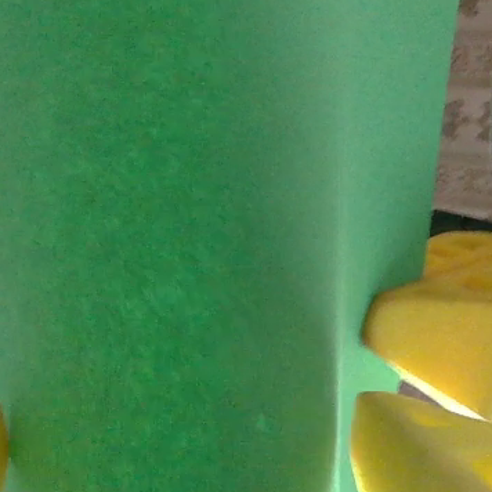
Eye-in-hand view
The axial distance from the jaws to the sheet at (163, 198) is 0.8cm.
